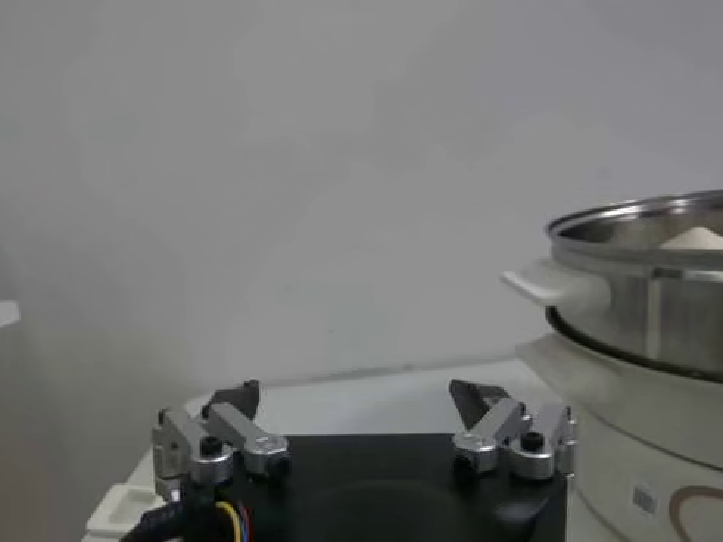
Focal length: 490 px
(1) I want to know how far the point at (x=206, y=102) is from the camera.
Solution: I'd estimate 64.2 centimeters.
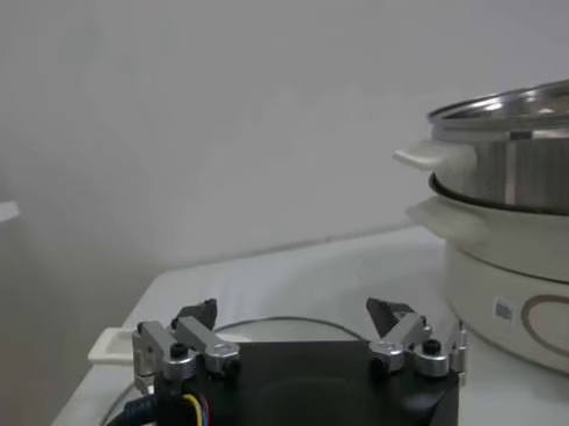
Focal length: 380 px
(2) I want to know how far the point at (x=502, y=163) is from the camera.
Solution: I'd estimate 29.7 centimeters.
